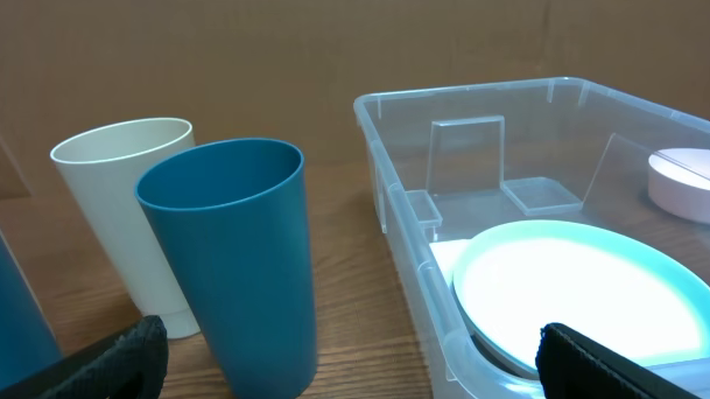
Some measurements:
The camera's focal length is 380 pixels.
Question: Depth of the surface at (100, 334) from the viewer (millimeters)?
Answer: 330

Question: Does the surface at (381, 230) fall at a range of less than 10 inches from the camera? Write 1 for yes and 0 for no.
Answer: 0

